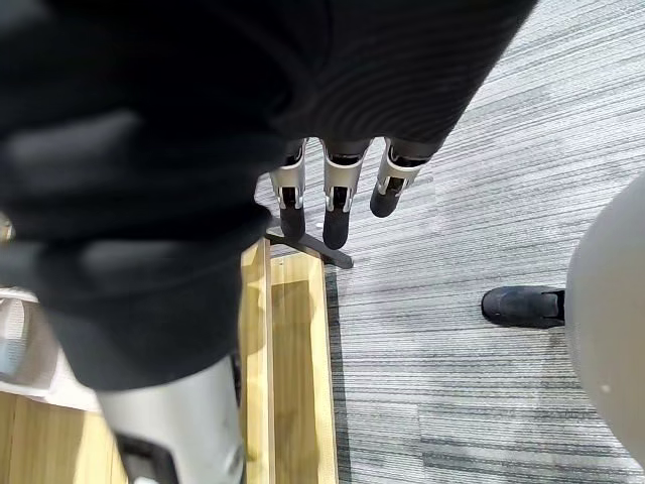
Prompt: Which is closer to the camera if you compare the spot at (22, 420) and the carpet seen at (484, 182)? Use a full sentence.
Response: From the camera's viewpoint, the closer of the spot at (22, 420) and the carpet seen at (484, 182) is the spot at (22, 420).

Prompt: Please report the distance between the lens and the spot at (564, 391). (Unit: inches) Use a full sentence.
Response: In this image, the depth of the spot at (564, 391) is roughly 18 in.

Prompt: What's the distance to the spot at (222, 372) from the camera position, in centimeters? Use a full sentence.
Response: Along the camera's viewing axis, the spot at (222, 372) is 7 cm out.

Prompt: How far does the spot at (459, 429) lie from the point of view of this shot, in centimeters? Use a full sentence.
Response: In this image, the depth of the spot at (459, 429) is roughly 52 cm.

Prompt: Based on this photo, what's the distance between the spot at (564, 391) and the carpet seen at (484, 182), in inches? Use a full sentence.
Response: Measured in 3D, the distance from the spot at (564, 391) to the carpet seen at (484, 182) is 14 in.

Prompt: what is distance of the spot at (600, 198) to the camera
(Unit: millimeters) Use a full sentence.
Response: In camera coordinates, the spot at (600, 198) has a depth of 475 mm.

